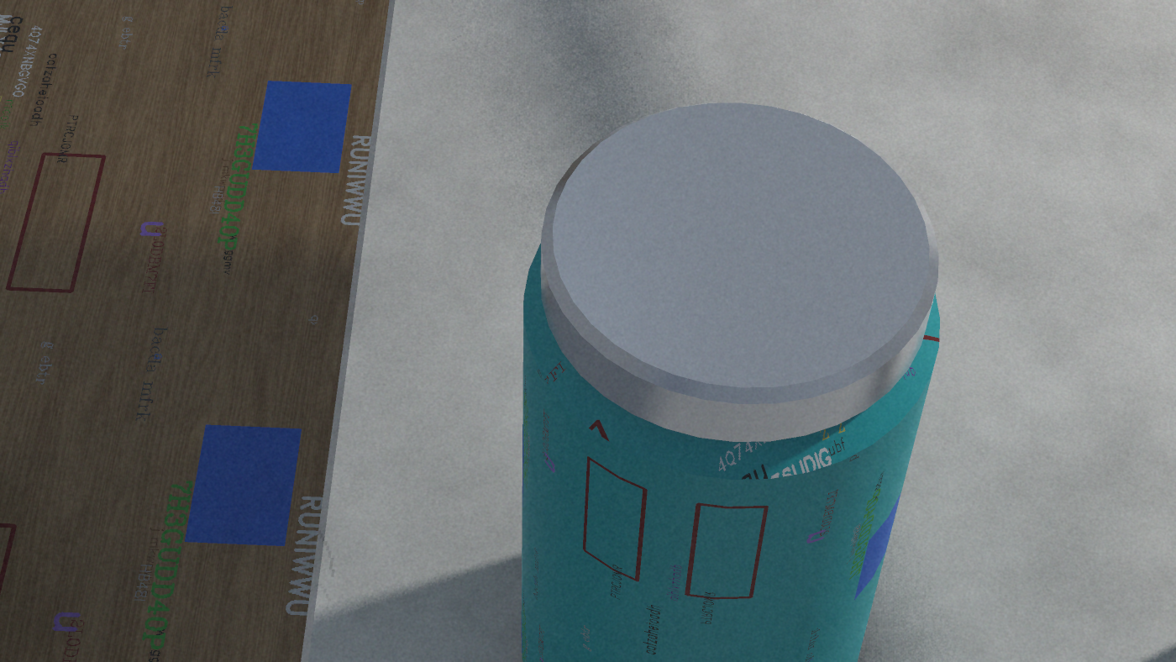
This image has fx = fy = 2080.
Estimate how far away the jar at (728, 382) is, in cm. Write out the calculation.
Real span: about 7.4 cm
Opposite edges: (523, 381), (928, 384)
Span in pixels = sqrt((928 - 523)^2 + (384 - 381)^2) = 405 px
Distance = focal length * real span / span in pixels = 2080 * 7.4 / 405 = 38.0 cm
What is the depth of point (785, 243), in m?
0.373
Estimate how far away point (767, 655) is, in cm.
41.6
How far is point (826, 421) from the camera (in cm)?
36.2
